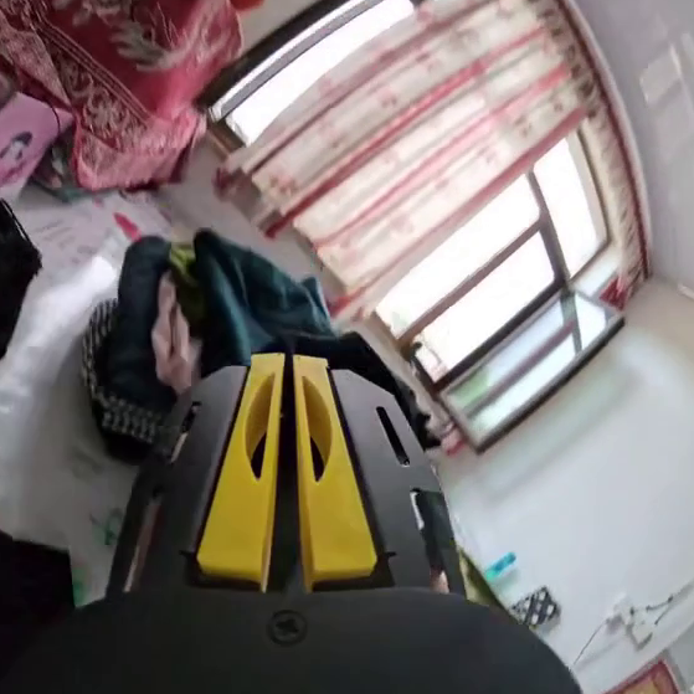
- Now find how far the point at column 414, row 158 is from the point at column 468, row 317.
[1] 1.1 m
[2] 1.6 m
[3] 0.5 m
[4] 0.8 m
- 2
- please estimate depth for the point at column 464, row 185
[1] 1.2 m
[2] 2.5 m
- 2
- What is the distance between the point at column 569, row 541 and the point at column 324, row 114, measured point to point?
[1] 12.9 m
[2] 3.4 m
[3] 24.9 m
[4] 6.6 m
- 2
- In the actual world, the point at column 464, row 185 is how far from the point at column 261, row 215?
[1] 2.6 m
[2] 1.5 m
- 2
